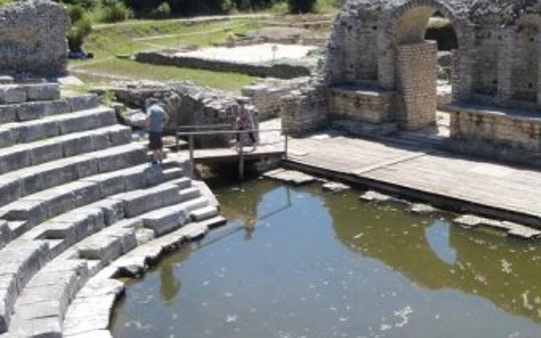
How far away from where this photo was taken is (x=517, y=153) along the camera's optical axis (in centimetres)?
1526

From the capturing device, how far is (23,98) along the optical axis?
14.3 metres

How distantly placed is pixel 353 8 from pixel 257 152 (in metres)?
4.66

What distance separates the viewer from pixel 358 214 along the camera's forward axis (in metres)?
13.7

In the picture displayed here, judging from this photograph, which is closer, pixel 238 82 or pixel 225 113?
pixel 225 113

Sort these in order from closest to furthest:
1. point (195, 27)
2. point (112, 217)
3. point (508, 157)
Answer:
point (112, 217), point (508, 157), point (195, 27)

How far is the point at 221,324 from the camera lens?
987 centimetres

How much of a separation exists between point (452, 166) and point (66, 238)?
736 centimetres

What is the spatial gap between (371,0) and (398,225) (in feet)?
22.9

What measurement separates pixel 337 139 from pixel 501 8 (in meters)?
4.47

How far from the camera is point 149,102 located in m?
17.4

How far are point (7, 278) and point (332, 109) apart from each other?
10.3 metres

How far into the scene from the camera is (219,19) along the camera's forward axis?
1497 inches

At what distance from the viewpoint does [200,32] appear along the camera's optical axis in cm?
3554

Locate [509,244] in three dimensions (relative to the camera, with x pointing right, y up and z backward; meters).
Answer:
(3.65, -1.16, -12.05)

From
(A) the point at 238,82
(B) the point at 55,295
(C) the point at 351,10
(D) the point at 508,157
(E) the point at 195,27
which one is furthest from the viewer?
(E) the point at 195,27

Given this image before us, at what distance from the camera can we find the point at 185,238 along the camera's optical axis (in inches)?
499

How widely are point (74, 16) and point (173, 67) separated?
5.36m

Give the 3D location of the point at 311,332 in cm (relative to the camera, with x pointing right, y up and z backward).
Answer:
(49, -192, -953)

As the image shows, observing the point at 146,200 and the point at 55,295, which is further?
the point at 146,200

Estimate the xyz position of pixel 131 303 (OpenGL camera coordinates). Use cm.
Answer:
(-176, -173, -1067)

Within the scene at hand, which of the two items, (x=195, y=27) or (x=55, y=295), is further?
(x=195, y=27)

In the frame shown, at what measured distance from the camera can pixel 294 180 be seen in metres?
15.3
